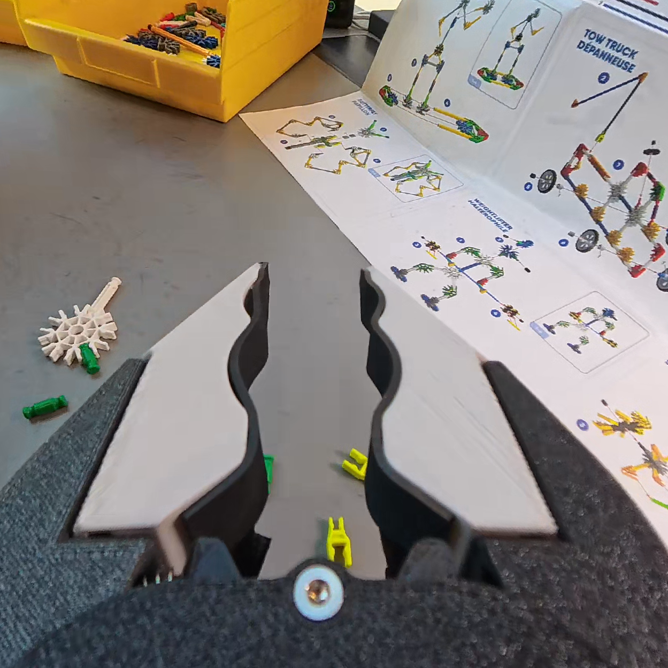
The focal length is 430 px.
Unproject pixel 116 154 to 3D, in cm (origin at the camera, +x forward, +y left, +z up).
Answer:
(34.3, 18.1, 15.0)

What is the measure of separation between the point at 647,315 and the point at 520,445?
11.72 inches

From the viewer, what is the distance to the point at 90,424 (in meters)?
0.078

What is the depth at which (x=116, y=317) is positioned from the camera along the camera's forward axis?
9.71 inches

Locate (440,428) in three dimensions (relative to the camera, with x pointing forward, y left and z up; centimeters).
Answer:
(8.0, -1.9, -1.7)

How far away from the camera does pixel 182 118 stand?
394 mm

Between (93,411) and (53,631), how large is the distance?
0.038 m

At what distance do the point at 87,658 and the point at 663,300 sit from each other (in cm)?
36.7

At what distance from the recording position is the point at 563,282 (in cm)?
32.3

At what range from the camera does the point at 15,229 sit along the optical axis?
0.276 meters

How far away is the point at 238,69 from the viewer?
367mm

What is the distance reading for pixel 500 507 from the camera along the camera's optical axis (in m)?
0.068

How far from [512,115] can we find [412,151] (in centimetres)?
9.6

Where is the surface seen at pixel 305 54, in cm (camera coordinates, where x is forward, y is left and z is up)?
(51.6, 3.7, 34.7)

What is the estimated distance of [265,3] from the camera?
366 mm

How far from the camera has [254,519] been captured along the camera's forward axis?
7.9 centimetres
